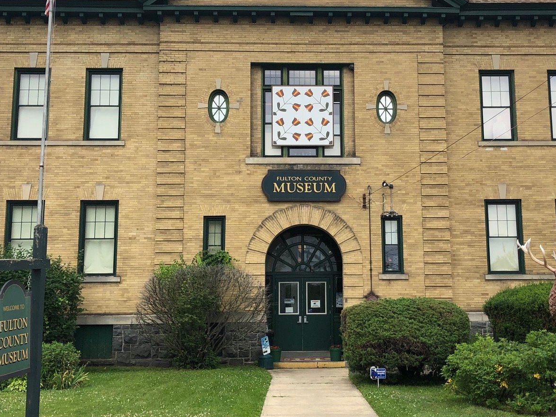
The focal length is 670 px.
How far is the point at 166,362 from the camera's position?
59.7 feet

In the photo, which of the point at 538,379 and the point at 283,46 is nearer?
the point at 538,379

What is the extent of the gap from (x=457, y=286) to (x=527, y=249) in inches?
262

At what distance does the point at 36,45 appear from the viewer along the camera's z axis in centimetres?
1970

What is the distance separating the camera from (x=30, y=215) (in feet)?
63.0

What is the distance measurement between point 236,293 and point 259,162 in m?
3.94

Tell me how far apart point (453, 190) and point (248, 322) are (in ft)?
23.0

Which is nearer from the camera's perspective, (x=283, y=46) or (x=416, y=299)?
(x=416, y=299)

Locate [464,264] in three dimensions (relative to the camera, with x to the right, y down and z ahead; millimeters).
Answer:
(5327, 1584, 18737)

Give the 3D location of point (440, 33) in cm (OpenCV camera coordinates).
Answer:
(479, -517, 1940)

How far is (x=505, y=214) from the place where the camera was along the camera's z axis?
1912 cm

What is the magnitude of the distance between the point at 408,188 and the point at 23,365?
45.4 feet

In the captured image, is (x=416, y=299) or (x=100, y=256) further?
(x=100, y=256)

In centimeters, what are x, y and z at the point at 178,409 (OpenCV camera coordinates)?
(-168, 339, 1136)

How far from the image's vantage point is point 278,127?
1906 cm

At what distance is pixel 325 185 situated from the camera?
18.6m

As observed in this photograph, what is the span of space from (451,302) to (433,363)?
2363 millimetres

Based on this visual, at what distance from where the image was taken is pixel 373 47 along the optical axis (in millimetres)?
19376

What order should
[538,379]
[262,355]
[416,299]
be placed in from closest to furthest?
[538,379] < [416,299] < [262,355]

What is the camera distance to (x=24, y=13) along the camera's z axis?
63.7ft

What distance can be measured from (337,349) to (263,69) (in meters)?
8.32

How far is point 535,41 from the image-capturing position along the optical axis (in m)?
19.6

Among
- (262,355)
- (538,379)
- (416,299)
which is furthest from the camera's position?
(262,355)
